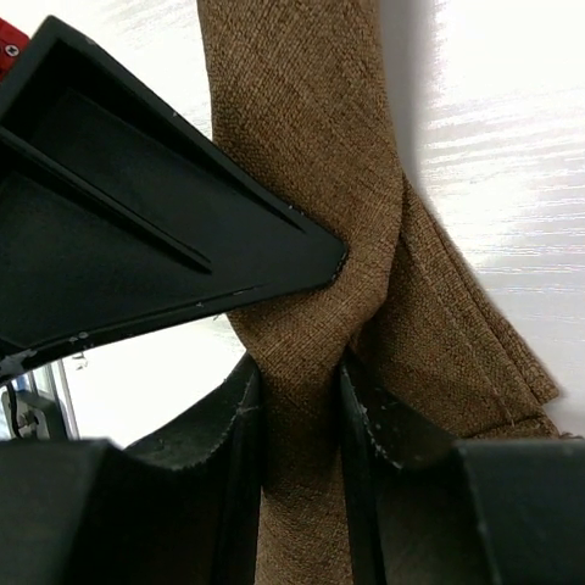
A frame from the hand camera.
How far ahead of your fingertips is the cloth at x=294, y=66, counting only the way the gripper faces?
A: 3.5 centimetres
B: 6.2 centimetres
A: 3.5 centimetres
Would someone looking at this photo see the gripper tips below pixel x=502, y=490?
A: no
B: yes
A: no
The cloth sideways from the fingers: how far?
Left by 0.1 centimetres
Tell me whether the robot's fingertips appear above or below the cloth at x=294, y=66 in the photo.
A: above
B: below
B: below
